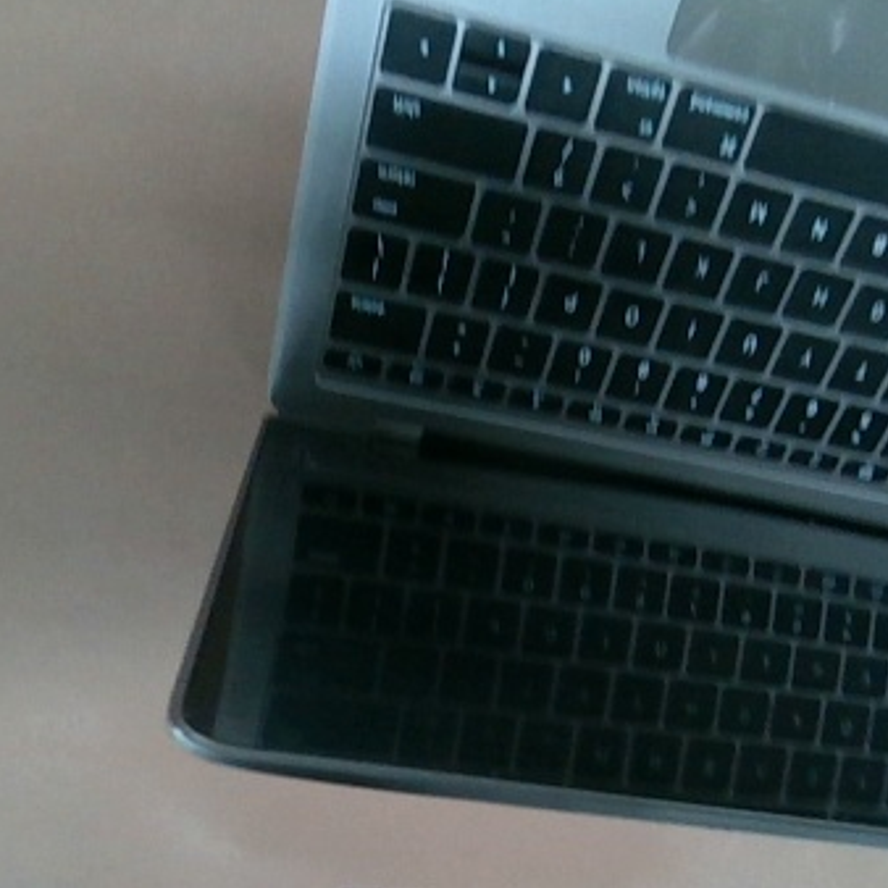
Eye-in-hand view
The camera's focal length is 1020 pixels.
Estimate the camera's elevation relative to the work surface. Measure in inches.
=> 11.3 inches
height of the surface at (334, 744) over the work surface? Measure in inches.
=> 7.0 inches
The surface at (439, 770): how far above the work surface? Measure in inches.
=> 7.1 inches
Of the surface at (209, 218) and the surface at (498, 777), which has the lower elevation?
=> the surface at (209, 218)
